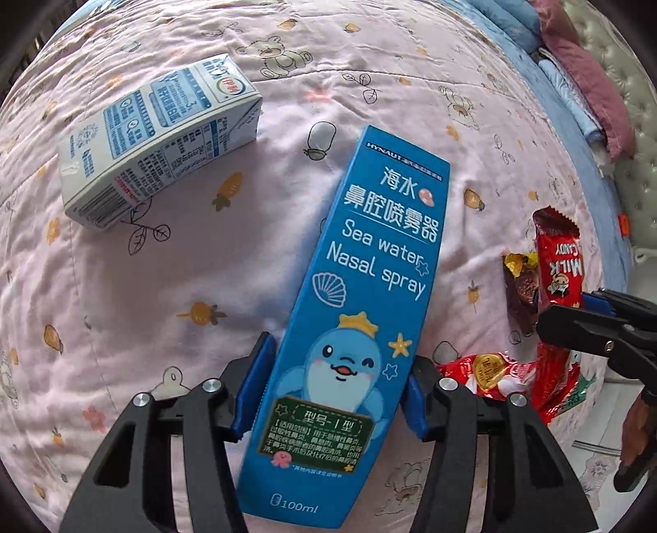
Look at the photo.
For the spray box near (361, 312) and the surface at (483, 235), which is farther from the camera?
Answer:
the surface at (483, 235)
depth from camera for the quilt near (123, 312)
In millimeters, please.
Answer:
98 mm
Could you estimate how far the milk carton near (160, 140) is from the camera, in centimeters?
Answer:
8 cm
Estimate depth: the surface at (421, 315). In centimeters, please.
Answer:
9 cm
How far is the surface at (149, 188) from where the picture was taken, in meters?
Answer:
0.10 m
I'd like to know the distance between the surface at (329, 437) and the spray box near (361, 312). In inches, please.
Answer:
2 in
